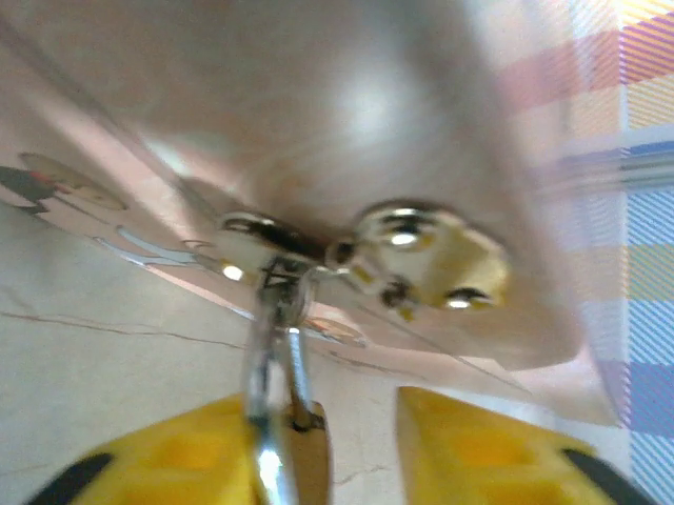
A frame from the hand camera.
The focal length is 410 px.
(1) The point at <95, 371> or the point at <353, 486>, which one's closer?
[A] the point at <95, 371>
[B] the point at <353, 486>
Solution: A
(2) Could you estimate how far the point at <336, 433> is from the camera?
[A] 8.9 centimeters
[B] 25.8 centimeters
[C] 15.2 centimeters
Solution: C
(3) Let me know the depth of the point at <197, 389>.
[A] 23.2 centimeters
[B] 50.9 centimeters
[C] 111.7 centimeters
[D] 10.6 centimeters
Solution: D
